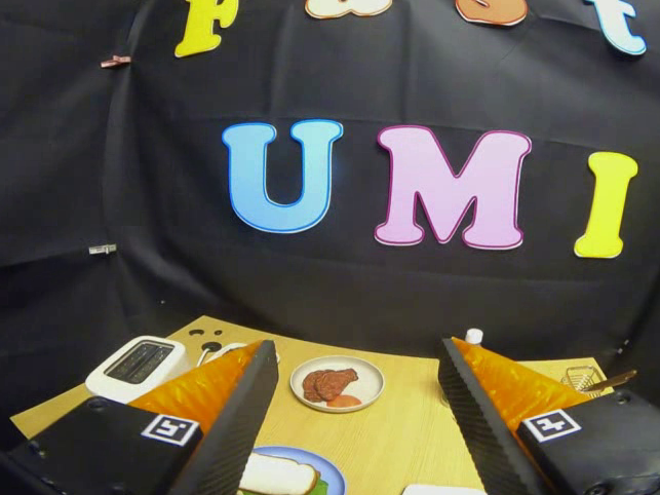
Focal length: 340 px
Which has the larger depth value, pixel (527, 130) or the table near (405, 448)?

pixel (527, 130)

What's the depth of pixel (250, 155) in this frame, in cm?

about 85.2 centimeters

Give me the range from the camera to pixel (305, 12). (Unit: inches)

about 28.0 inches

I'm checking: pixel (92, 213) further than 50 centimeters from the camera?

yes

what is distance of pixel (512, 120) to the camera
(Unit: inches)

about 25.6 inches

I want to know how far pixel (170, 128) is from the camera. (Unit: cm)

about 91.6 centimeters

